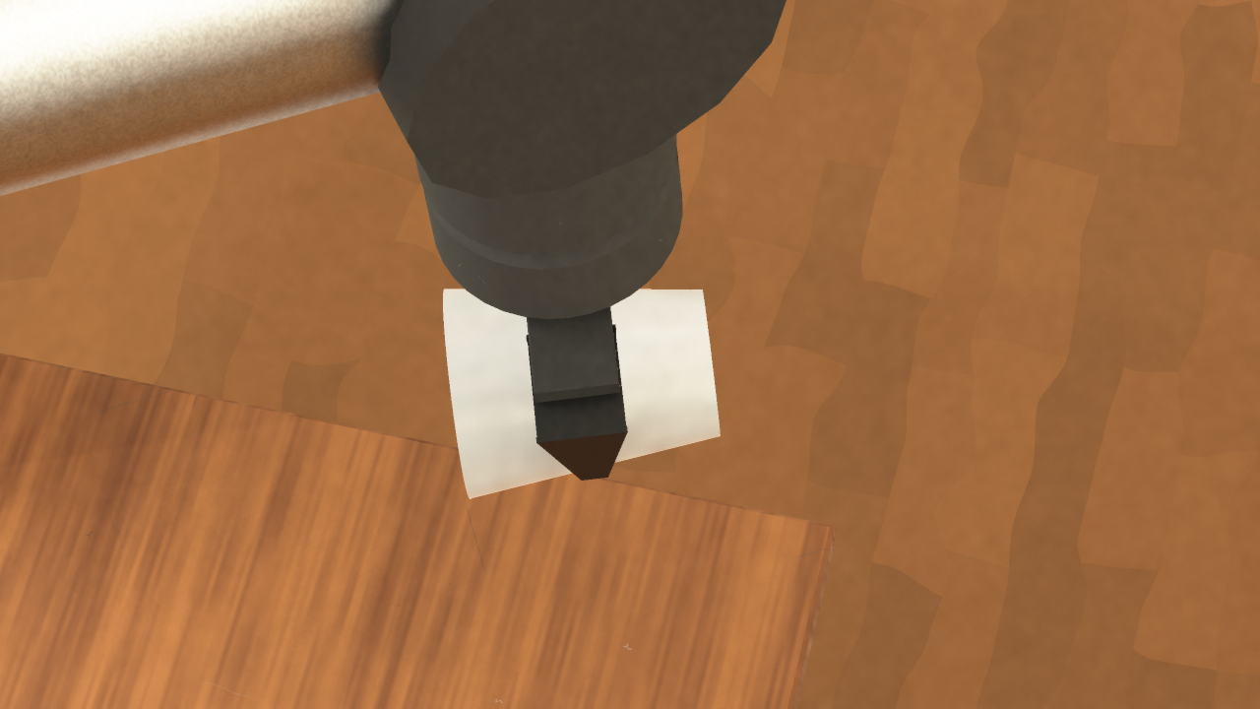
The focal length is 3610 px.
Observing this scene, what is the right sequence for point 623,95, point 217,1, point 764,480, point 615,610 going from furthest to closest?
point 764,480, point 615,610, point 623,95, point 217,1

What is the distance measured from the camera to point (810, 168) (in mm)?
2246

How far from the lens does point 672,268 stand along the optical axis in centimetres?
221.2

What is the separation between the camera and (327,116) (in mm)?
2267

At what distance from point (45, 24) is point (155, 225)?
1425 mm

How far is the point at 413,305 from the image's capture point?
2.200 metres

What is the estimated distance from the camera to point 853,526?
2125mm

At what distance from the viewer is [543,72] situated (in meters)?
0.873

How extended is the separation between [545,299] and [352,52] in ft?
0.532

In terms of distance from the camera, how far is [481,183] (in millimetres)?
902

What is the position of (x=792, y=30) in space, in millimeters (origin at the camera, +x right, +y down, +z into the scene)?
(104, -206, 2297)

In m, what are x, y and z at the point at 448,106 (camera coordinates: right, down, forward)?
(-0.044, -0.059, 0.866)

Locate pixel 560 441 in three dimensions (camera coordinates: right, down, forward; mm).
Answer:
(-19, 24, 1007)

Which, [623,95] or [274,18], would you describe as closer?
[274,18]

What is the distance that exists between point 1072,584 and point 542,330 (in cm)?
113.5

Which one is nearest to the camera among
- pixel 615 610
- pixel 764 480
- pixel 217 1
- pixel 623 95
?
pixel 217 1

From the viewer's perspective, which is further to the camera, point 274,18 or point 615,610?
point 615,610

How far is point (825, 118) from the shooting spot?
2264 millimetres

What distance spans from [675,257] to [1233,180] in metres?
0.351

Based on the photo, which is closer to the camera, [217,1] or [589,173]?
[217,1]

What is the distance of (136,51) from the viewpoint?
0.825 m

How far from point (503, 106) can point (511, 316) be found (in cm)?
21.9

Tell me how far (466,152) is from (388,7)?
4.9cm
